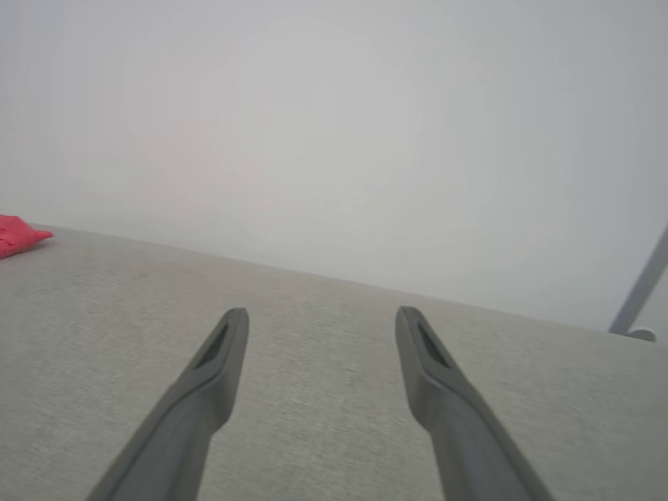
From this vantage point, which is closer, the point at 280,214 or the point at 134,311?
the point at 134,311

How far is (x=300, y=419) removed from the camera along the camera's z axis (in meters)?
0.227

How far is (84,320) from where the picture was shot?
0.288 meters

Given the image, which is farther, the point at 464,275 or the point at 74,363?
the point at 464,275

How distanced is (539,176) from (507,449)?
1.598 feet

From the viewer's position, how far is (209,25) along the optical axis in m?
0.450

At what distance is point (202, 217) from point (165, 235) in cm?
8.5

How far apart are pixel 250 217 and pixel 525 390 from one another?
430 millimetres

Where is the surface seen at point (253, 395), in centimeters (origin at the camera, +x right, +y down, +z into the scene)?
(-5.4, 9.7, 23.8)

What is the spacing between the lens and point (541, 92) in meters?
0.431

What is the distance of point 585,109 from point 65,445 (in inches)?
22.73

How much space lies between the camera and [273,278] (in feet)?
1.277

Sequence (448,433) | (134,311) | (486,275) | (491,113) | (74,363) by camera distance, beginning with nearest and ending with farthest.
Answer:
(448,433) < (74,363) < (134,311) < (491,113) < (486,275)

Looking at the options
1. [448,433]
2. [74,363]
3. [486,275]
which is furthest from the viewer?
[486,275]

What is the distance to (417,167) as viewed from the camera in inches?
19.45

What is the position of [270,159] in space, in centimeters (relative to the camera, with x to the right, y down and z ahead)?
(-9.2, -13.1, 52.0)

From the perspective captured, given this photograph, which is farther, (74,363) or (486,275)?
(486,275)

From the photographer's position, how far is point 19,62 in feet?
1.676

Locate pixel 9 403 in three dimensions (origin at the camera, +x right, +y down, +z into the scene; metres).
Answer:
(-0.208, 0.099, 0.213)

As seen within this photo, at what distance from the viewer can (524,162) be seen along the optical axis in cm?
46.9

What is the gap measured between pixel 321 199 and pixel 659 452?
17.01 inches

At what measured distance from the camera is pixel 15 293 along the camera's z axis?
1.042ft

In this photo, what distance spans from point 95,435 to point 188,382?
18.5cm
